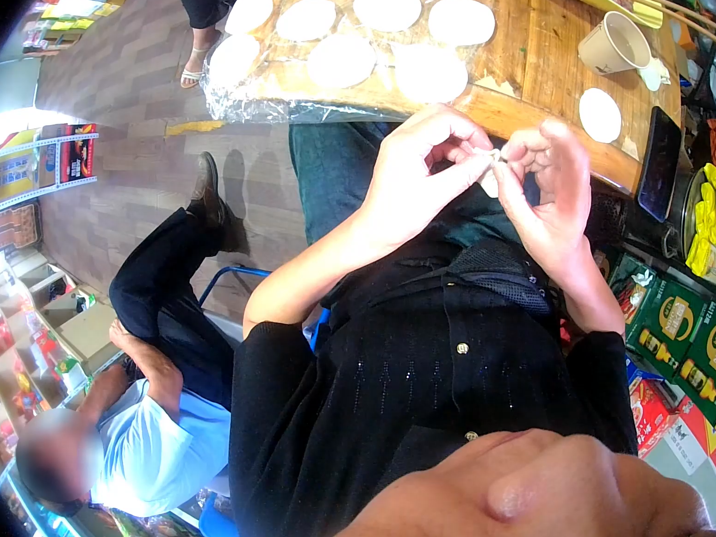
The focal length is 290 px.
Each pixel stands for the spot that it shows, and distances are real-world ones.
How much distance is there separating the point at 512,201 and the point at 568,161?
0.057 metres

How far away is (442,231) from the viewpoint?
0.410m

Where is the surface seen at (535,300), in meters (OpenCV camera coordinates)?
(0.222, 0.040, 0.306)

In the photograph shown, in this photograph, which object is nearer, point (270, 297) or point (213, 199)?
point (270, 297)

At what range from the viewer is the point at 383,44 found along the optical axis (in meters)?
0.251

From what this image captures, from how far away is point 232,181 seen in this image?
1.034 metres

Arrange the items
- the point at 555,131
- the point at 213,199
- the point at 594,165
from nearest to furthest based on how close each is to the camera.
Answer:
the point at 555,131
the point at 594,165
the point at 213,199

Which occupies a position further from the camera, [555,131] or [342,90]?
[342,90]

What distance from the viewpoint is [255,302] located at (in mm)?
333

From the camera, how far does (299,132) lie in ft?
1.216

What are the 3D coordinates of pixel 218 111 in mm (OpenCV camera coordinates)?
(-200, -220, 322)

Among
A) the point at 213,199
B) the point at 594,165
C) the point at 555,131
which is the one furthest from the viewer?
the point at 213,199

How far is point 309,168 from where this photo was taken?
0.387 meters

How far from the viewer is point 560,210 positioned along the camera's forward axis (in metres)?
0.155

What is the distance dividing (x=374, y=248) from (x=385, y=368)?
107 mm

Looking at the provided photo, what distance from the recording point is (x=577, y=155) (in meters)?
0.120

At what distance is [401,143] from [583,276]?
0.697ft

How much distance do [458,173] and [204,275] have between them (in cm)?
125.8

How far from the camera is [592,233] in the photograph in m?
0.689

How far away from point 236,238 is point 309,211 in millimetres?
756

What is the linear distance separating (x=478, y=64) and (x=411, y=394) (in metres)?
0.352

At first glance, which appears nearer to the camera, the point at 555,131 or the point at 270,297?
the point at 555,131

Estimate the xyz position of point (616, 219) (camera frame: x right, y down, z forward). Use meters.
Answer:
(0.840, -0.168, 0.631)
